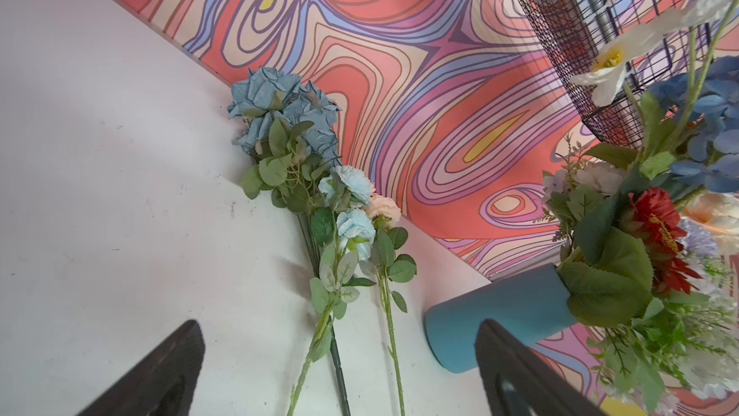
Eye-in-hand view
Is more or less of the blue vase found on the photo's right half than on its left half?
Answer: more
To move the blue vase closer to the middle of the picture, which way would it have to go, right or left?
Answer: left
